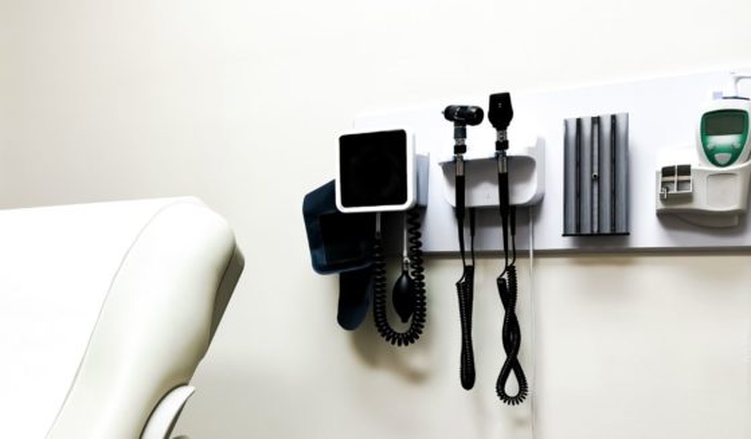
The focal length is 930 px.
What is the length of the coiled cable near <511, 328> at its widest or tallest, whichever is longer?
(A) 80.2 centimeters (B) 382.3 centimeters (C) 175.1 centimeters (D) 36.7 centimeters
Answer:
D
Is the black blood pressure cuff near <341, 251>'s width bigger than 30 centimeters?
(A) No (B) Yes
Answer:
A
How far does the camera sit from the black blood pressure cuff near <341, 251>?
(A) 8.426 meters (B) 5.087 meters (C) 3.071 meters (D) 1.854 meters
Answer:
D
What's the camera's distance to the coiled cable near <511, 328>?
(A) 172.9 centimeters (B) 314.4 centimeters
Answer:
A
